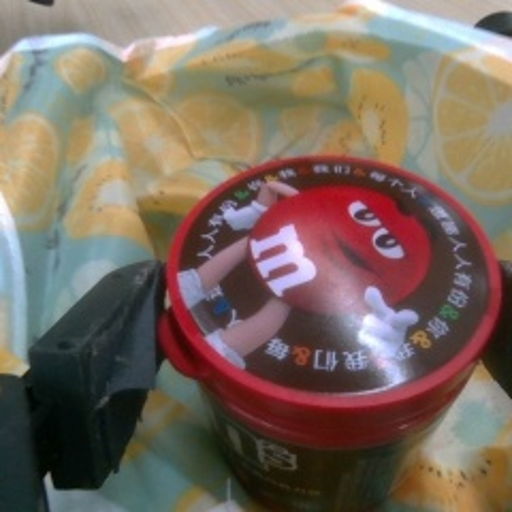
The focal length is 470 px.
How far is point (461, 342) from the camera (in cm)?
7.4
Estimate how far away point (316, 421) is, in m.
0.07
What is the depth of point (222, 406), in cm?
7.8
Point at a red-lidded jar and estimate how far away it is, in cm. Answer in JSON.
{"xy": [327, 325], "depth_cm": 7.5}
